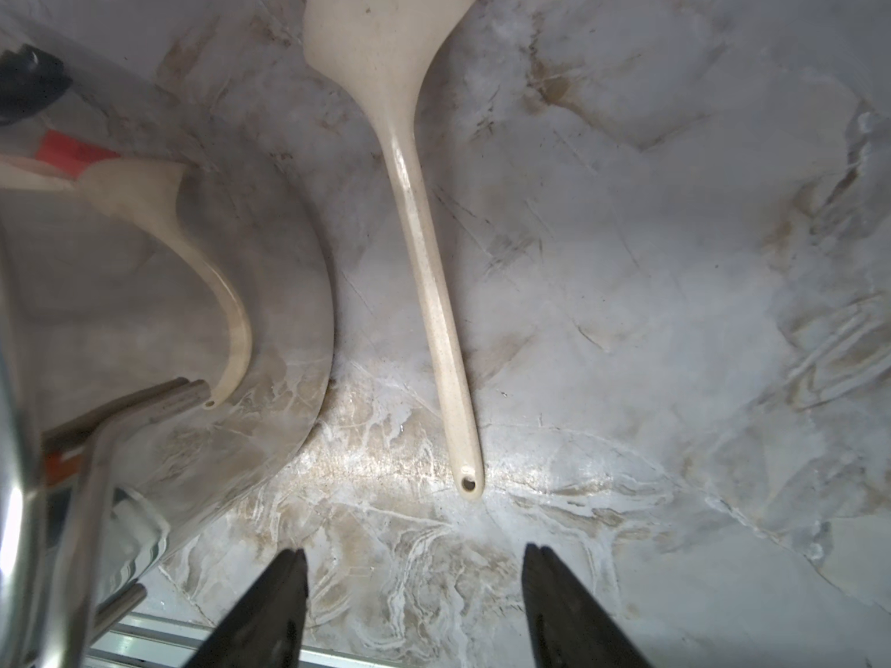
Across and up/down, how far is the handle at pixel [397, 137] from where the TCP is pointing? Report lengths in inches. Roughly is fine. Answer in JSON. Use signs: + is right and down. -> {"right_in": 0, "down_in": -3}
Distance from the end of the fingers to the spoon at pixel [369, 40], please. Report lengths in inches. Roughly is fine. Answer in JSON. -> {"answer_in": 7}
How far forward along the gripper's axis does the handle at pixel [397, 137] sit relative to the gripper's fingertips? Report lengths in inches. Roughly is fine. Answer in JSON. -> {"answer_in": 5}
